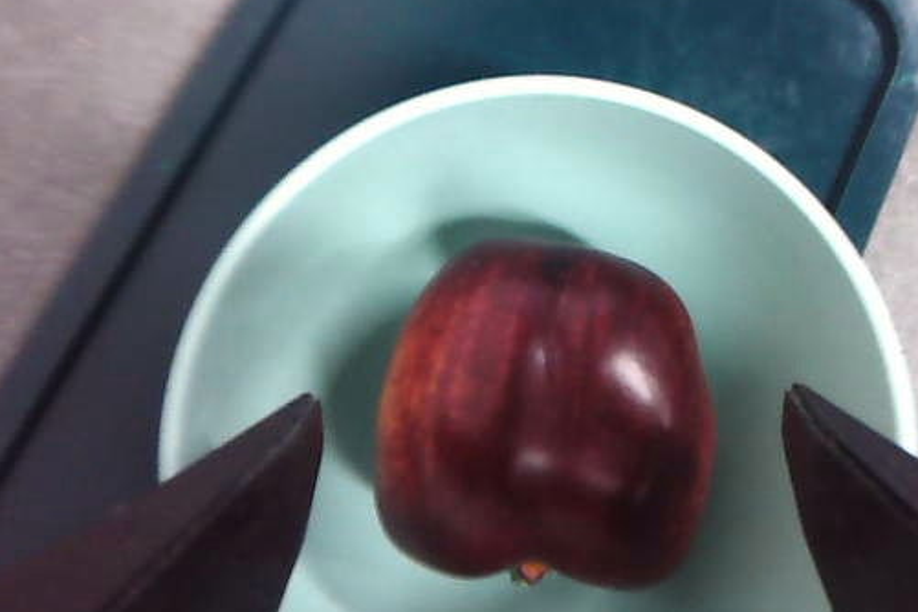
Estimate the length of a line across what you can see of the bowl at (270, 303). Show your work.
Physical span ≈ 12.6 cm
Opposite edges: (173, 364), (906, 364)
Span in the image = 906 − 173 = 733 px
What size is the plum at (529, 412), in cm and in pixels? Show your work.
Physical span ≈ 6.1 cm
Opposite edges: (380, 402), (715, 425)
Span in the image = √((715 − 380)² + (425 − 402)²) = 336 px
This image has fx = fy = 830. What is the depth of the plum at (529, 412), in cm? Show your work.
Depth = focal length × physical span / span in the image = 830 × 6.1 / 336 = 15.1 cm
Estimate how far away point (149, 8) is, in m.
0.21
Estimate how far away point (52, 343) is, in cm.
19.0
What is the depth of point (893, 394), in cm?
14.4
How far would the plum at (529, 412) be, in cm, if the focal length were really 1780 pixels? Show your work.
Depth = focal length × physical span / span in the image = 1780 × 6.1 / 336 = 32.3 cm
